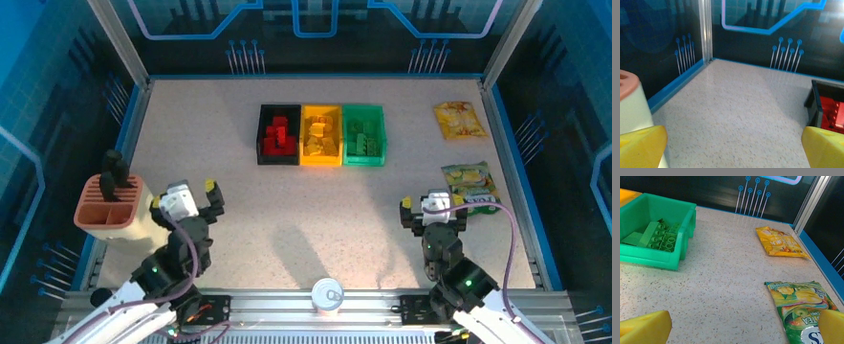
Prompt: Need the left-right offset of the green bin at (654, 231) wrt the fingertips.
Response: 17.1 centimetres to the left

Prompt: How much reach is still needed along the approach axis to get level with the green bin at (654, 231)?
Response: 21.3 centimetres

